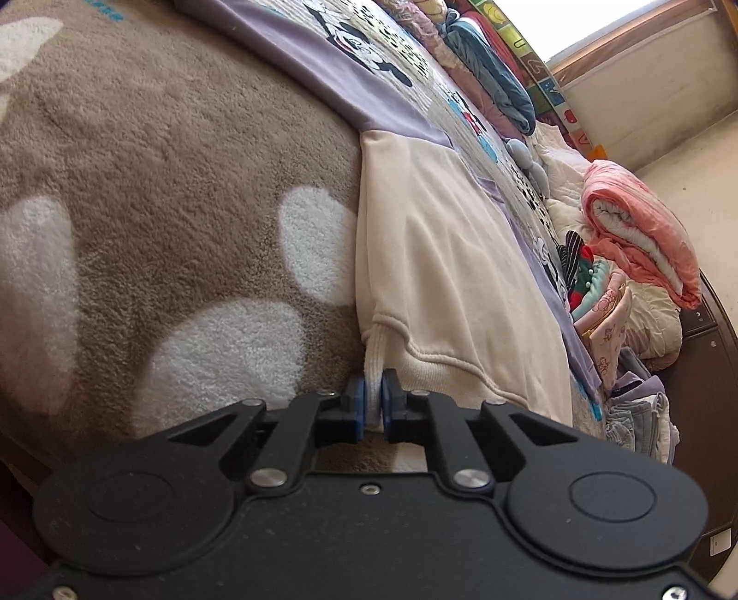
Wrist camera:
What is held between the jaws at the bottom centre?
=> It is the hem of a cream and purple sweatshirt.
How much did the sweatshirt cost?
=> Can't tell from the photo.
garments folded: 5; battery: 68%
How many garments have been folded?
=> 5 garments have been folded.
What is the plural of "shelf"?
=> The plural of "shelf" is "shelves".
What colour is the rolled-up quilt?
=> The rolled-up quilt is pink.
If I'm looking through this camera, how far away is the sweatshirt @ x=443, y=259 in centimetres?
=> 24.2cm
